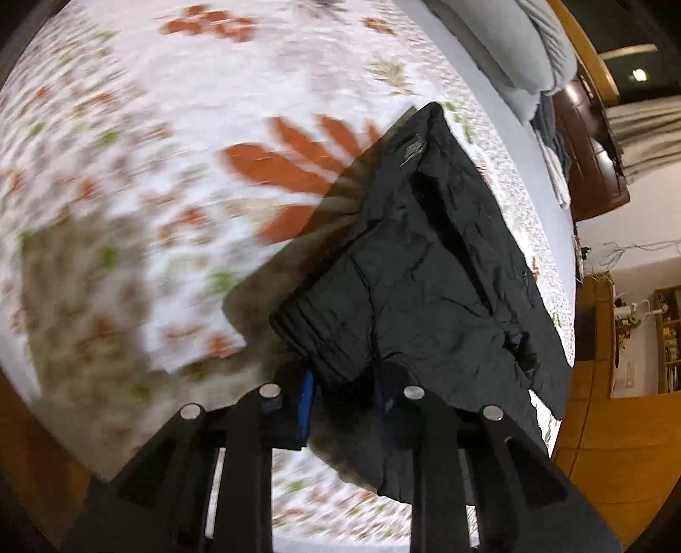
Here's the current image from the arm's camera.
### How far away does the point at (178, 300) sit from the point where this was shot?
4.2 inches

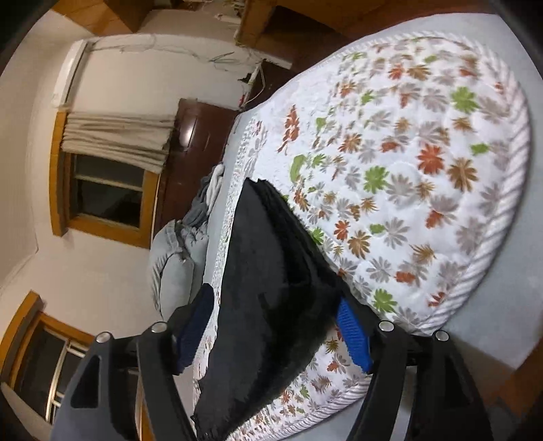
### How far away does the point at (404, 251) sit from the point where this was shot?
3.3 inches

